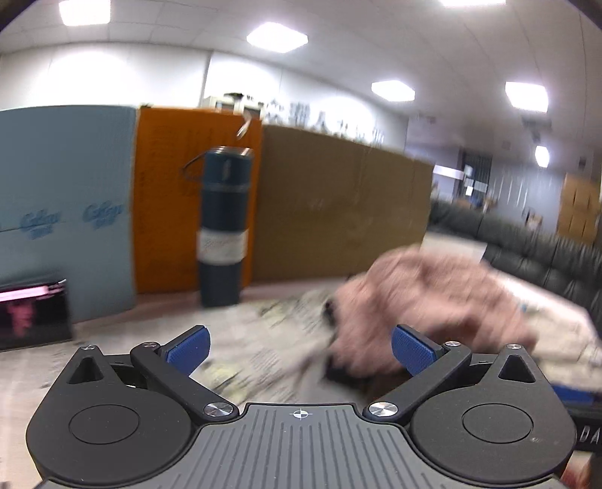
Which object has the greater depth, the spot at 73,236 or the spot at 409,363?
Answer: The spot at 73,236
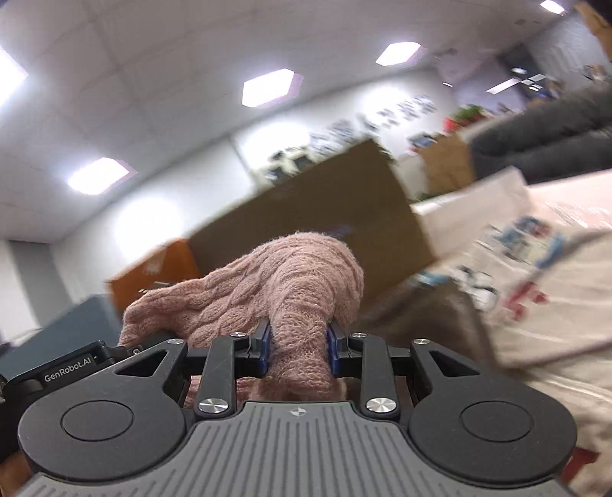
Which object has the greater depth, the spot at 244,21 or the spot at 273,83?
Answer: The spot at 273,83
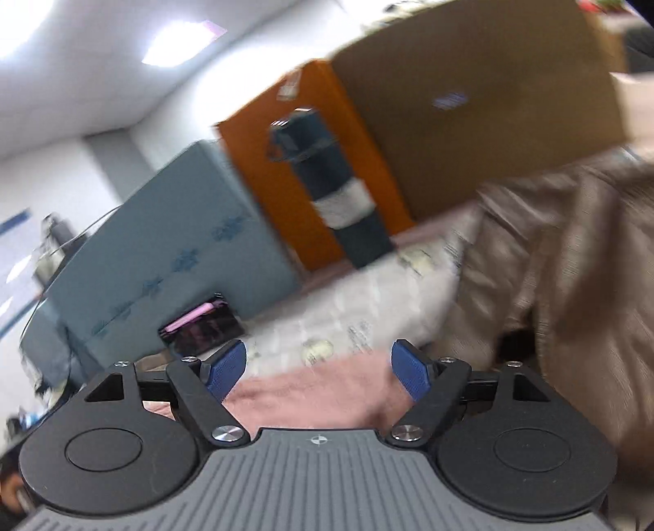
Which object has the greater depth, the spot at 220,187 or the spot at 529,168?
Answer: The spot at 220,187
